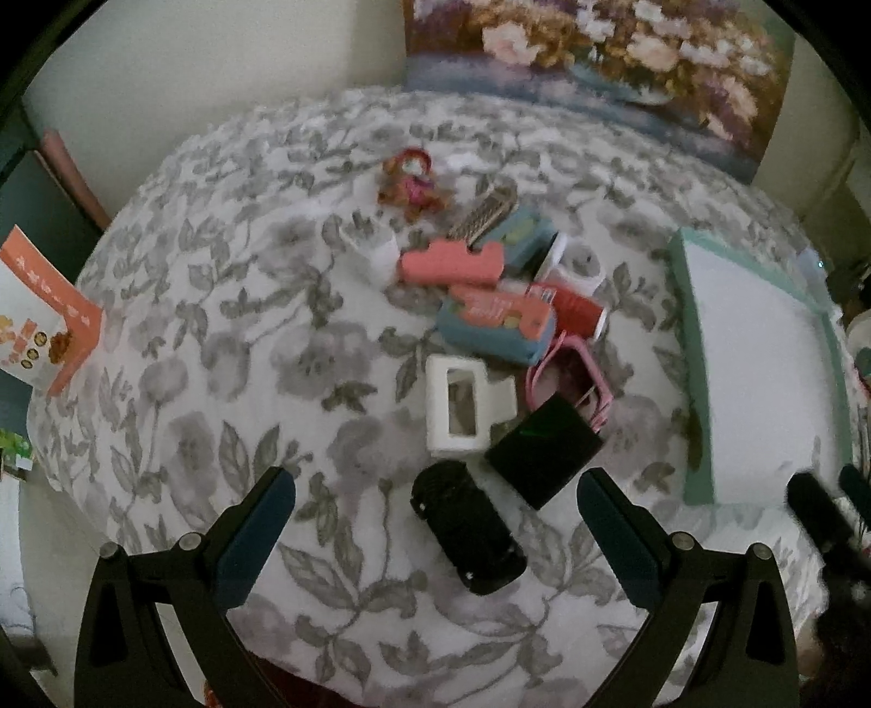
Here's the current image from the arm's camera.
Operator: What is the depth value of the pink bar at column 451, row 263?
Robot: 21.3 centimeters
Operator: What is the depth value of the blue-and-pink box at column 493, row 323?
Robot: 19.4 centimeters
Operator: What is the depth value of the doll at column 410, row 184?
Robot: 24.5 centimeters
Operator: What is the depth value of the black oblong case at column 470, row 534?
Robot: 15.1 centimeters
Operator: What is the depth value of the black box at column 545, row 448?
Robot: 16.4 centimeters
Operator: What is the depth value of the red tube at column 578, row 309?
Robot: 19.4 centimeters
